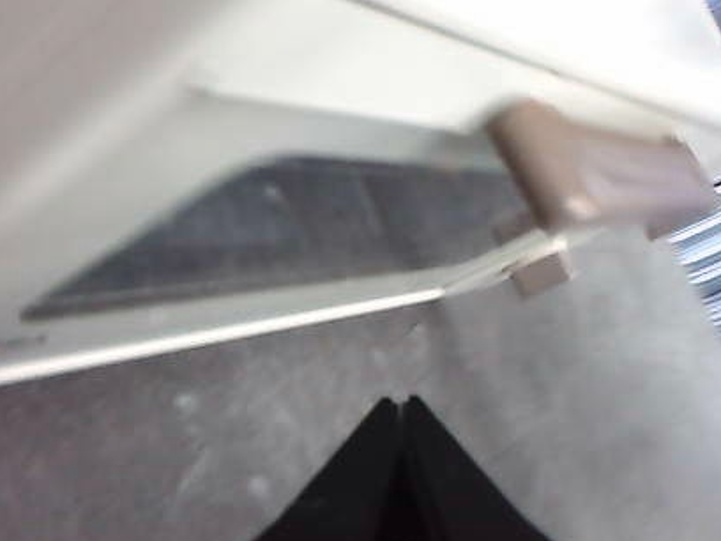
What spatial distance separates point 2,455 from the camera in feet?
0.835

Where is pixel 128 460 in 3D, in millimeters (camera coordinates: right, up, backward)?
(-80, -65, -286)

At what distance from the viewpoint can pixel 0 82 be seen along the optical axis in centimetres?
11.3

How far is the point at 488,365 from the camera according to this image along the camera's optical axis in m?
0.499

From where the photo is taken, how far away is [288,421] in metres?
0.350

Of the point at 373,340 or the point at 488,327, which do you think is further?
the point at 488,327

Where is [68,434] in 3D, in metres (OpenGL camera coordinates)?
(-0.096, -0.053, -0.274)

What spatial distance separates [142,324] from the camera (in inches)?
9.55

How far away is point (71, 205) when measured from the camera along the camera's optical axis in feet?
0.439

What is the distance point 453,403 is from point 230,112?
0.352 metres

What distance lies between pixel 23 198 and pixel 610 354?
0.594 m

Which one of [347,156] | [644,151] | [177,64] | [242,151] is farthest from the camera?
[644,151]

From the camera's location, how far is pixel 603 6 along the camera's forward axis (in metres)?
0.182

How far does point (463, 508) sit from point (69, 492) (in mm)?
212

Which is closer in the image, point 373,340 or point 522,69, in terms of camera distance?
point 522,69

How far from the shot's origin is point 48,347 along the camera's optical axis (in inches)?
8.84

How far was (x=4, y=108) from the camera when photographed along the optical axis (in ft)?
0.374

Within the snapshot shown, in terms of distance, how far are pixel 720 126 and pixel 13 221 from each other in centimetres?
22.8

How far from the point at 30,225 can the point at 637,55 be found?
13.8cm

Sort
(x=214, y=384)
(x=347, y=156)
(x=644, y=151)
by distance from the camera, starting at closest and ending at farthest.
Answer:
(x=347, y=156) < (x=644, y=151) < (x=214, y=384)

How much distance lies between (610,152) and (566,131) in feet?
0.074

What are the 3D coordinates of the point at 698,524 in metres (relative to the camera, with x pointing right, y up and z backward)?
(0.269, -0.201, -0.639)

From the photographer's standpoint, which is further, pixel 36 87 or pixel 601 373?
pixel 601 373
